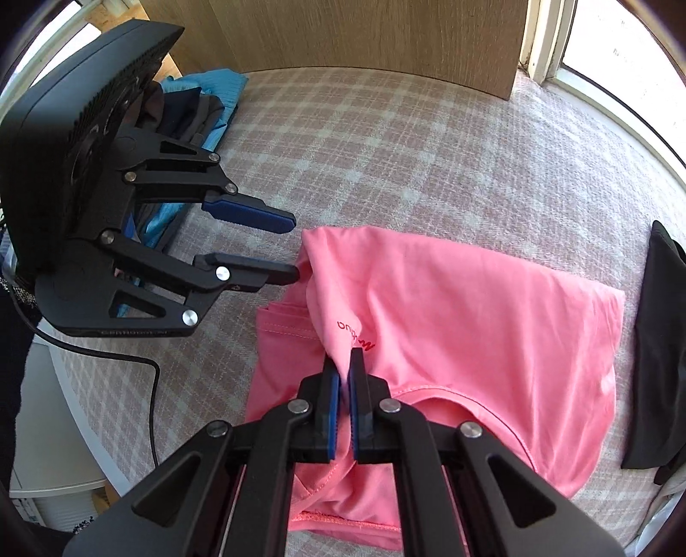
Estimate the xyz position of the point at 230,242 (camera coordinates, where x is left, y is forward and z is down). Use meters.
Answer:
(0.110, 0.240, -0.041)

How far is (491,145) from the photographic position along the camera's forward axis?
0.205 meters

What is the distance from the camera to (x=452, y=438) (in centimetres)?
6.8

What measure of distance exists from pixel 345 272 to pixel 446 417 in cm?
10.7

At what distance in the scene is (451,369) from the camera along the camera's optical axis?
142 mm

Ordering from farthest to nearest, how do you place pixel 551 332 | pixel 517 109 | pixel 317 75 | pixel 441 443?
pixel 317 75
pixel 517 109
pixel 551 332
pixel 441 443

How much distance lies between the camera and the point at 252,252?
0.230 meters

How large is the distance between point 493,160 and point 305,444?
26.4 centimetres

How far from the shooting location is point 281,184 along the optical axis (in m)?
0.243

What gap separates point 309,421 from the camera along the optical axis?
78mm

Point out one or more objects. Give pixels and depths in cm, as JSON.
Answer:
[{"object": "shirt", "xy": [450, 308], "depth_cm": 14.8}]

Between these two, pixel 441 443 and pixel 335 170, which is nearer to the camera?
pixel 441 443

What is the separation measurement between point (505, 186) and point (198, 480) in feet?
0.906

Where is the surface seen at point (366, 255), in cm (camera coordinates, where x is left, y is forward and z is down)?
(-1.5, 16.1, -1.8)

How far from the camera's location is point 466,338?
145mm

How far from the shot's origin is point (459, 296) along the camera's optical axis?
14.8cm

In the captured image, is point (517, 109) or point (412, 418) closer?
point (412, 418)

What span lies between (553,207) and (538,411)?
0.587 ft
